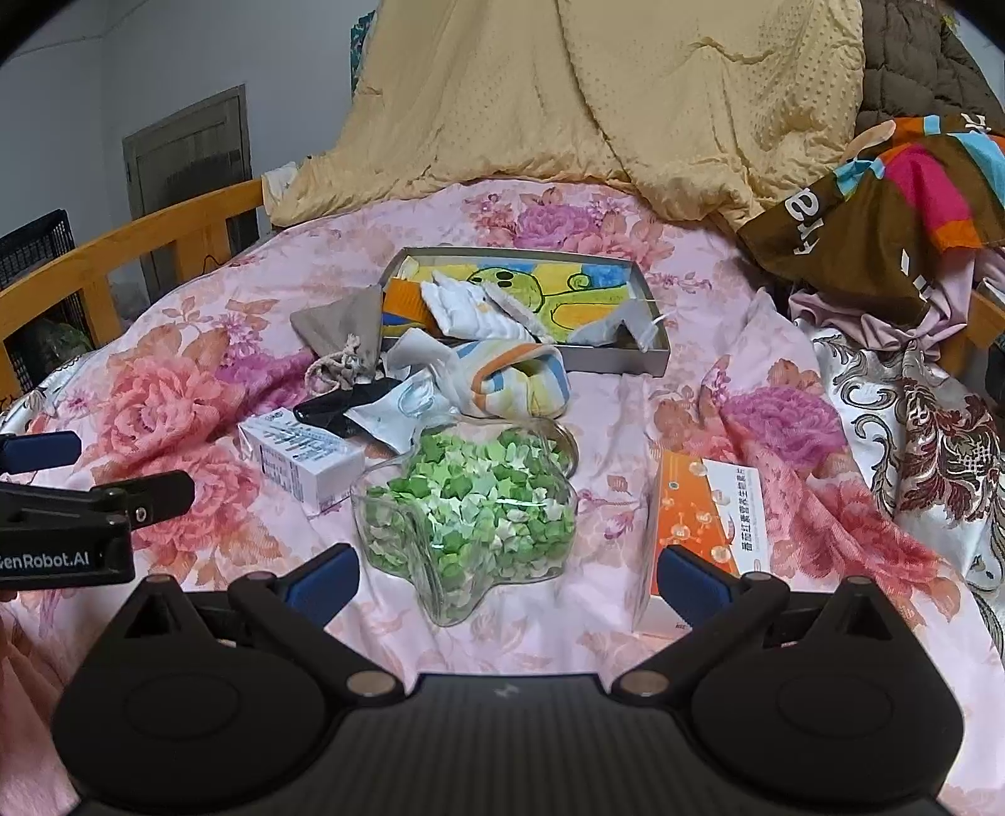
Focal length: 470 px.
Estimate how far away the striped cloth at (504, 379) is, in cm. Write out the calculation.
Actual size: about 16.1 cm
Edges: (385, 365), (569, 387)
Apparent size = sqrt((569 - 385)^2 + (387 - 365)^2) = 185 px
Distance from the camera = focal length * actual size / apparent size = 470 * 16.1 / 185 = 40.9 cm
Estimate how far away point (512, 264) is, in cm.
66.3
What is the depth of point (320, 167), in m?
0.79
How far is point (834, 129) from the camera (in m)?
0.48
